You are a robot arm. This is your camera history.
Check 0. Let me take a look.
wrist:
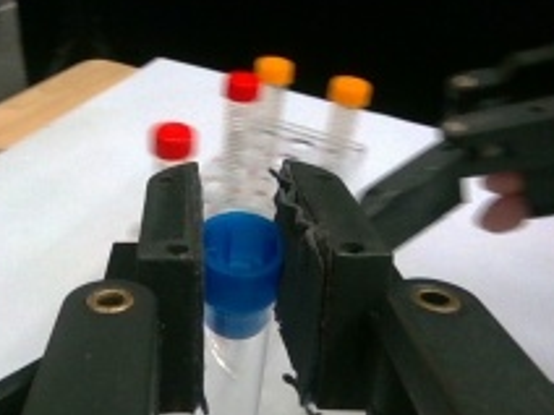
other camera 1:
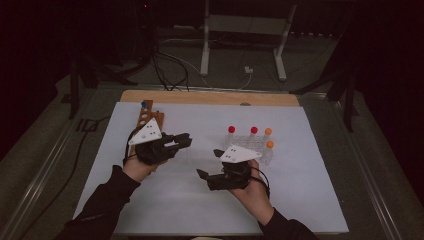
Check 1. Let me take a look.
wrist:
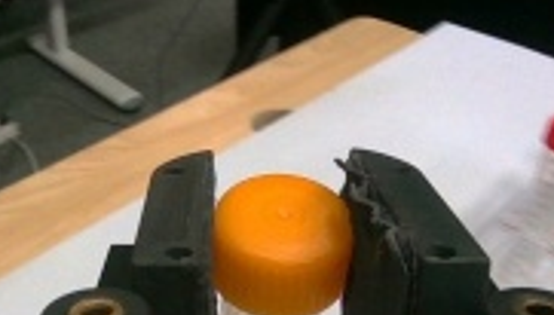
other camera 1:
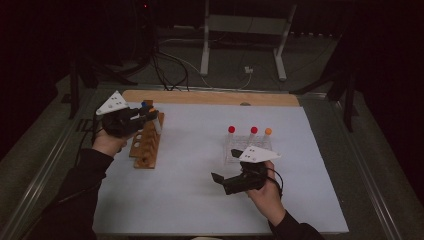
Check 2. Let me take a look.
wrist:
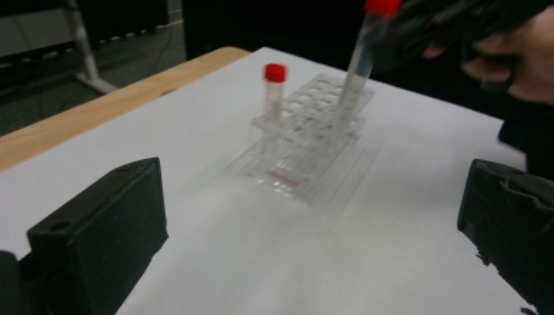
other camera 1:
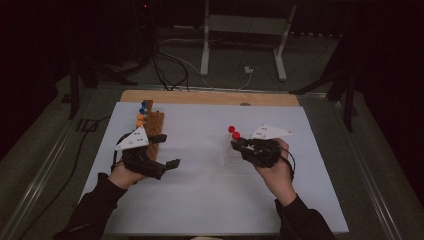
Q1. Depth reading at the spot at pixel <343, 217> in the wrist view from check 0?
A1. About 87 mm

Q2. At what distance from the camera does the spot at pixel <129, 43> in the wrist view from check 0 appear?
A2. About 1413 mm

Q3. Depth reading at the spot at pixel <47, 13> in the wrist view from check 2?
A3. About 1432 mm

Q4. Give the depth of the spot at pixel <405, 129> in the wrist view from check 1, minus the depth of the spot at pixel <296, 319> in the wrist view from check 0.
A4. 446 mm

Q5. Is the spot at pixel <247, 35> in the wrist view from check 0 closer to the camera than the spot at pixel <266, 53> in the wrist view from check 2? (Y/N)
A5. N

